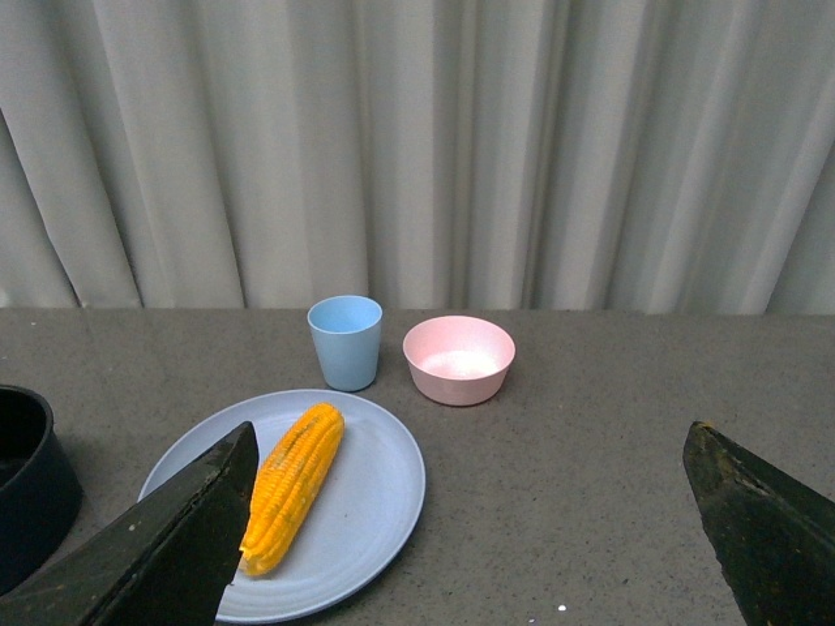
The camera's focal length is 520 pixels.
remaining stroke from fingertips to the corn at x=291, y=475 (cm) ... 20
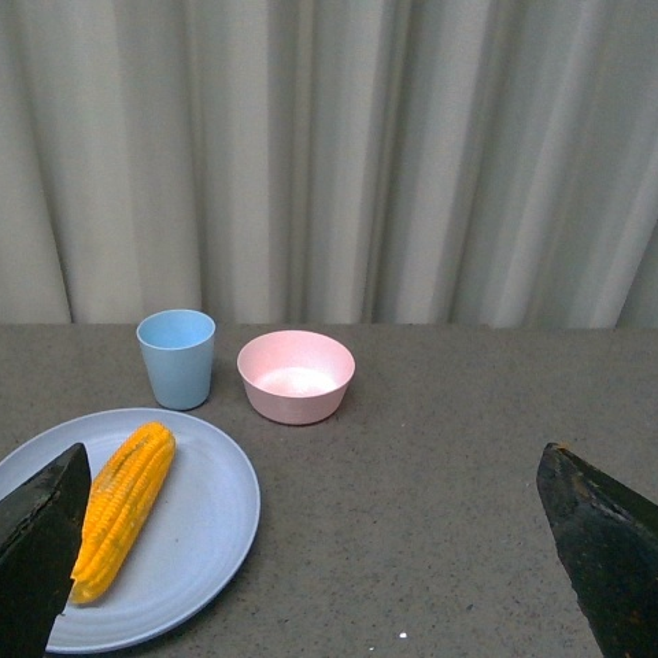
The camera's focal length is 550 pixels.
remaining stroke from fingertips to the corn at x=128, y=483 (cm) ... 22
